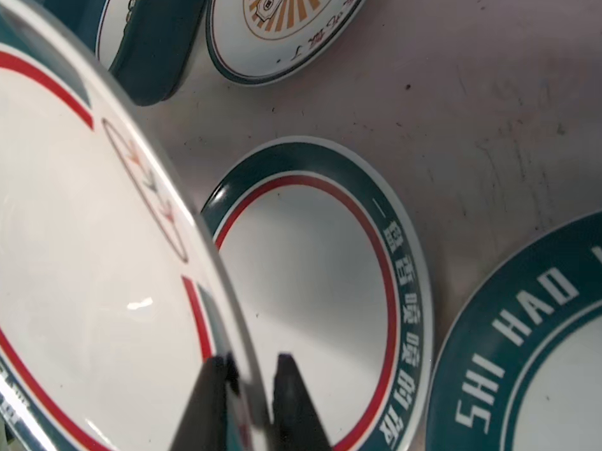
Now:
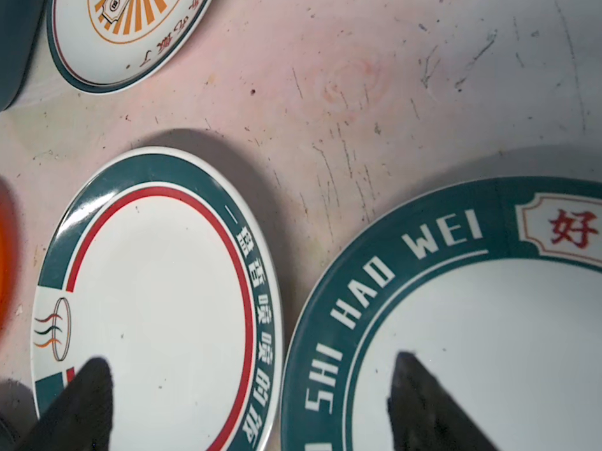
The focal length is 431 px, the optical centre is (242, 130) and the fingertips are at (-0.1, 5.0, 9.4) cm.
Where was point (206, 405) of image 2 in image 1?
[340, 398]
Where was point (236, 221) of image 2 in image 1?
[384, 215]
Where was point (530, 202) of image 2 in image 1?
out of view
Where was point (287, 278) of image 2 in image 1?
[439, 280]
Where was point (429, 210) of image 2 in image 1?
out of view
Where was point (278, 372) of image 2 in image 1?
[425, 377]
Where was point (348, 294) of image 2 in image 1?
[515, 306]
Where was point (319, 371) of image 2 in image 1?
[474, 385]
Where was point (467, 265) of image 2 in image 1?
out of view
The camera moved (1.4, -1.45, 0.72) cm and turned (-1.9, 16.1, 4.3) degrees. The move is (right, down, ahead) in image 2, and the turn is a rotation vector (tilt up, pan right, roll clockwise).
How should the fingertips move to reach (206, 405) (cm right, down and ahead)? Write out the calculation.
Match in image 1: (340, 398)
Lens distortion: small
Corrected for the turn = (340, 398) rotated by (1.9, -16.1, -4.3) degrees = (235, 368)
Shift in y = 368 - 405 = -37 px
Pixels from centre = 368 - 130 = 238 px
Depth = (focal length × move down - pixels from centre × move ahead) / shift = (431 × (-1.45) - 238 × 0.72) / (-37) = (-624.95 - 171.36) / (-37) = -796.31 / (-37) = 21.5 cm
Right of the camera ≈ -1.8 cm
Down from the camera ≈ 12.8 cm
From the fingertips = (right, down, depth) - fingertips = (-1.8, 12.8, 21.5) - (-0.1, 5.0, 9.4) = (-1.7, 7.8, 12.1) cm
Between the fingers? no
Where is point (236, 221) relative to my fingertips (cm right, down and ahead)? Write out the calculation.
Match in image 1: (384, 215)
Lens distortion: small
Corrected for the turn = (384, 215) rotated by (1.9, -16.1, -4.3) degrees = (263, 190)
Shift in y = 190 - 221 = -31 px
Pixels from centre = 190 - 130 = 60 px
Depth = (focal length × move down - pixels from centre × move ahead) / shift = (431 × (-1.45) - 60 × 0.72) / (-31) = (-624.95 - 43.2) / (-31) = -668.15 / (-31) = 21.6 cm
Right of the camera ≈ -0.3 cm
Down from the camera ≈ 4.2 cm
From the fingertips = (right, down, depth) - fingertips = (-0.3, 4.2, 21.6) - (-0.1, 5.0, 9.4) = (-0.2, -0.8, 12.2) cm
Between the fingers? no
